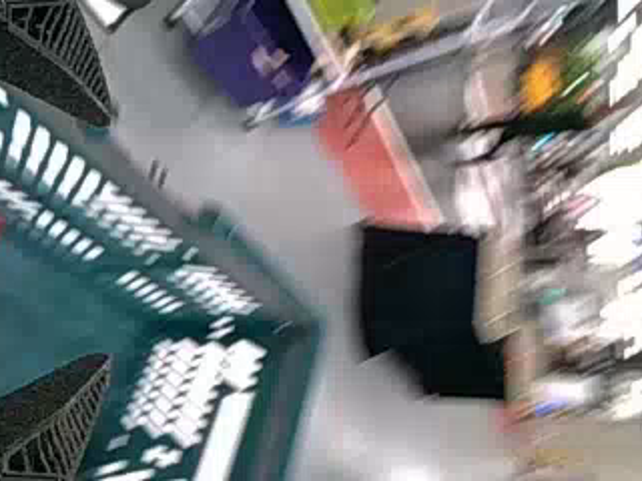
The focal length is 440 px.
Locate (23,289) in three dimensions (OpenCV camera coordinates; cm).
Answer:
(-29.8, 4.9, 41.0)

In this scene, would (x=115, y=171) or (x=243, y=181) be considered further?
(x=243, y=181)

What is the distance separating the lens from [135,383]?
0.480m

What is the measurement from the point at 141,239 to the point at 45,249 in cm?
16.0

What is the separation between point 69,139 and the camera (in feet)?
0.832

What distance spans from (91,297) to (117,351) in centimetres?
7.0

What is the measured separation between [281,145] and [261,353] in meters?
1.971

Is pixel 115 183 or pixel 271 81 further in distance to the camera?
pixel 271 81

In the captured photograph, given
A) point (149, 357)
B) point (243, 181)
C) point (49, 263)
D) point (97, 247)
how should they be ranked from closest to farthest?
point (97, 247)
point (49, 263)
point (149, 357)
point (243, 181)

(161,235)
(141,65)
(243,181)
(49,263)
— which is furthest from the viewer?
(243,181)

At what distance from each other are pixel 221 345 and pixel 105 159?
9.88 inches

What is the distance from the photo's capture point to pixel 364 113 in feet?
10.212

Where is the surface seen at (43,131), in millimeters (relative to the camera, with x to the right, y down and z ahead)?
(-172, -68, 254)

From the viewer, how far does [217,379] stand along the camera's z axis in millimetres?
429

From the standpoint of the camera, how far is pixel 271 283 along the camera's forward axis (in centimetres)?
37.1

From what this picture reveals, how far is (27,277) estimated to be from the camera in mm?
413

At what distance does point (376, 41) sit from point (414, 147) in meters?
1.711

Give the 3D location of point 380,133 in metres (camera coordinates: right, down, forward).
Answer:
(0.434, -0.804, 3.291)

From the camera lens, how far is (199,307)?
441 mm

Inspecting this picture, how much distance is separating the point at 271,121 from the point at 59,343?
6.396ft

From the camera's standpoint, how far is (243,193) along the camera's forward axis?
1963mm

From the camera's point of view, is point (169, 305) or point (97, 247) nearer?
point (97, 247)

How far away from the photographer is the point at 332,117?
2.808m
